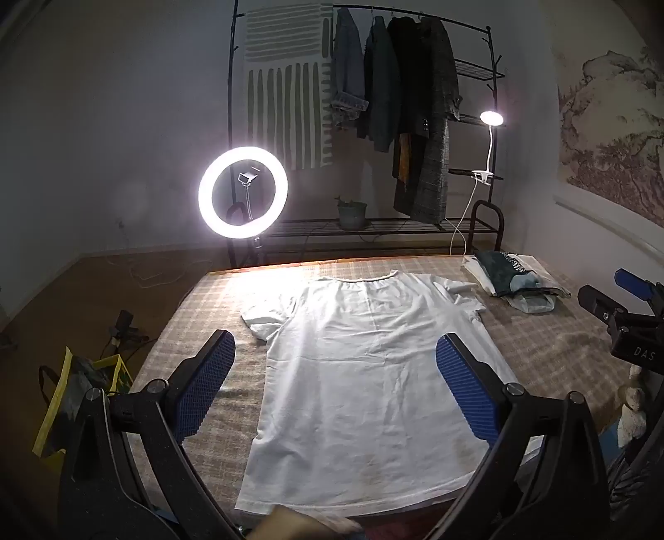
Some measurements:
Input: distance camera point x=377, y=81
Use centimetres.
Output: 81.2 centimetres.
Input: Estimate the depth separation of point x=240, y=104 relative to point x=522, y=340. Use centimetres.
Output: 62.5 centimetres.
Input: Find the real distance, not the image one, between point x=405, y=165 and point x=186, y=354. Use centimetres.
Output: 112.5 centimetres.
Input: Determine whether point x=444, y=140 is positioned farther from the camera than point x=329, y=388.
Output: Yes.
